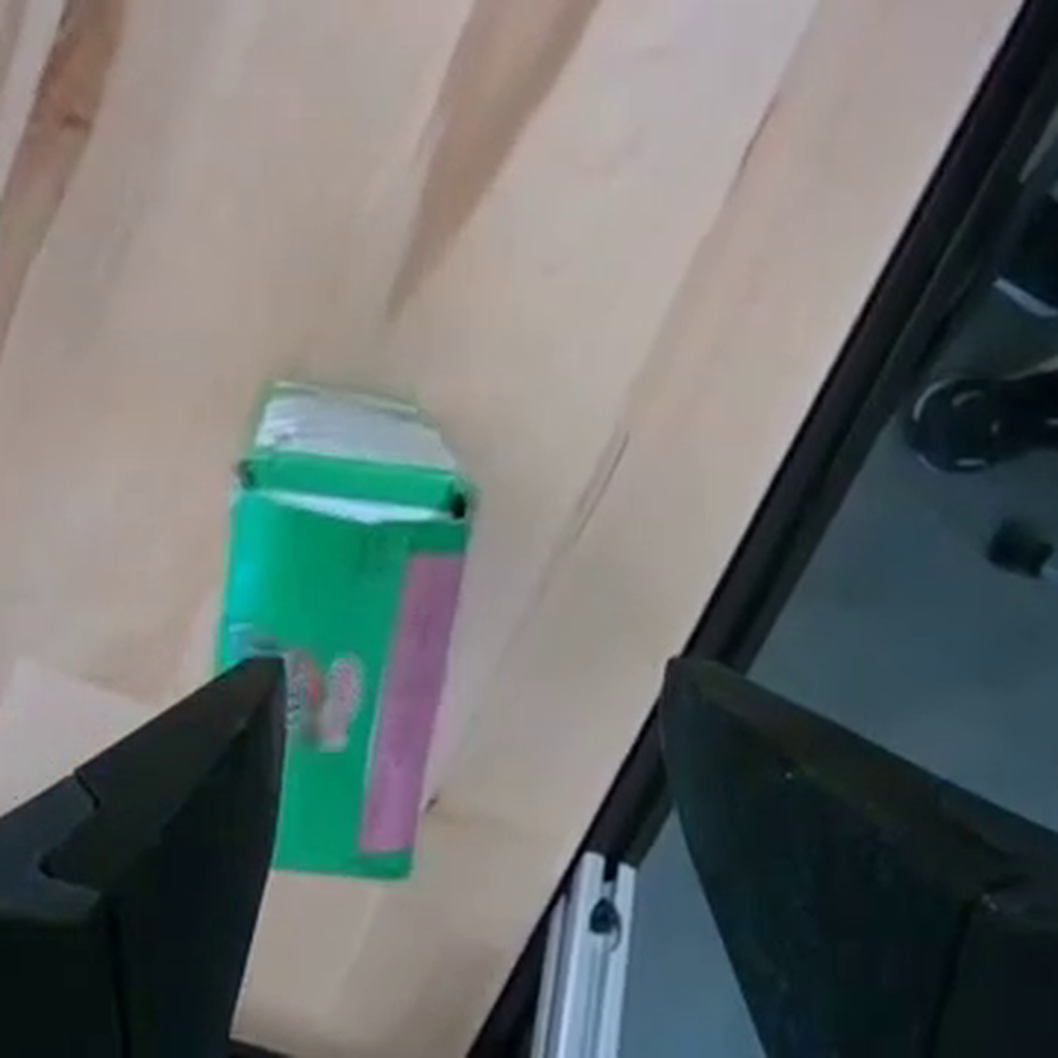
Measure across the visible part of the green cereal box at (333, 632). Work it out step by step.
Physical size ≈ 3.8 cm
Opposite edges: (221, 617), (448, 649)
Size in pixels = sqrt((448 - 221)^2 + (649 - 617)^2) = 229 px
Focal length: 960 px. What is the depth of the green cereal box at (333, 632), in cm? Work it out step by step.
Depth = focal length * physical size / size in pixels = 960 * 3.8 / 229 = 15.9 cm
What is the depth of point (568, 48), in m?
0.249
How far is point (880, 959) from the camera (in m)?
0.067
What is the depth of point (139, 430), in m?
0.268
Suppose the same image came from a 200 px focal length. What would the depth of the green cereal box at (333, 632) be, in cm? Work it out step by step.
Depth = focal length * physical size / size in pixels = 200 * 3.8 / 229 = 3.3 cm
